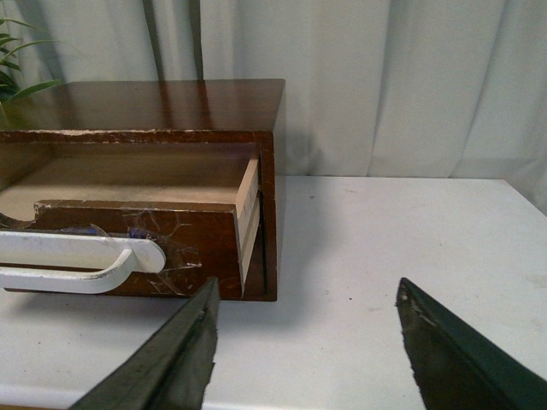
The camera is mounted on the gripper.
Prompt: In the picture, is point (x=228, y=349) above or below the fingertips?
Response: Point (x=228, y=349) appears below the fingertips in the picture.

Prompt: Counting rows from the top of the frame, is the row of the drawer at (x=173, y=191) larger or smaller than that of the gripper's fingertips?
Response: The row number is smaller for the drawer at (x=173, y=191).

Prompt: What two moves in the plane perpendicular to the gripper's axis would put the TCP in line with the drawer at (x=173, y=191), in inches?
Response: It's 4.6in left and 3.9in down.

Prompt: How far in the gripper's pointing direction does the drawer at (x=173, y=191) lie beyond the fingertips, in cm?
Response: Something like 25.5cm.

